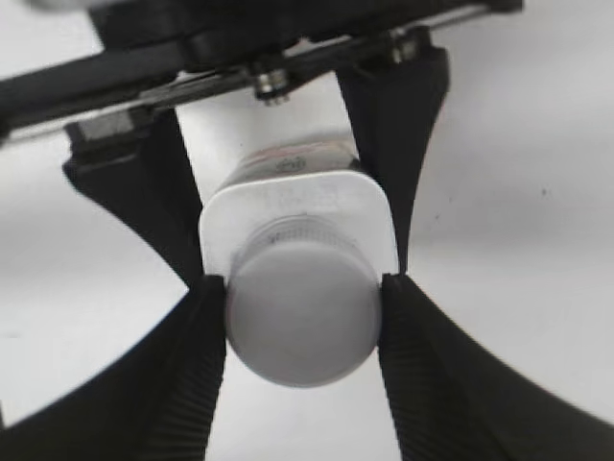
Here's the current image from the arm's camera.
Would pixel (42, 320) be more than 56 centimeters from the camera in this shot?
no

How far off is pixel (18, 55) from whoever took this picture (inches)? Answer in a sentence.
Pixel (18, 55) is at a depth of 8.4 inches.

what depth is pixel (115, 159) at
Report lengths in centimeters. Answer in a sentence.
Measured from the camera, pixel (115, 159) is 11.4 centimeters away.

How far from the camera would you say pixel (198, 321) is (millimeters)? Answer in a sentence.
Seen from the camera, pixel (198, 321) lies at a depth of 94 millimeters.

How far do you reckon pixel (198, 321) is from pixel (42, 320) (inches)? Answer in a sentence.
The estimated distance from pixel (42, 320) to pixel (198, 321) is 7.4 inches.

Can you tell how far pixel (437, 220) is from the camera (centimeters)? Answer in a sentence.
Relative to the camera, pixel (437, 220) sits at a depth of 22.9 centimeters.

